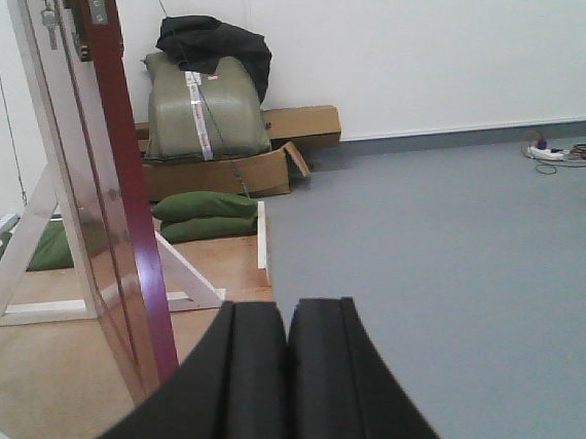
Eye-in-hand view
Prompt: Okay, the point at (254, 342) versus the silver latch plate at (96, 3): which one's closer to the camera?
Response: The point at (254, 342)

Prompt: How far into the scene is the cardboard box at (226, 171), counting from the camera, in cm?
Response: 262.6 cm

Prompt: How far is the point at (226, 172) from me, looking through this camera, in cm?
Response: 262.9 cm

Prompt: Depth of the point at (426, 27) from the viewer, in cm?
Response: 296.8 cm

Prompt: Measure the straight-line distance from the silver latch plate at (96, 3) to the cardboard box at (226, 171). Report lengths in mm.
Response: 1935 mm

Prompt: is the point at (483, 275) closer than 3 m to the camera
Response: Yes

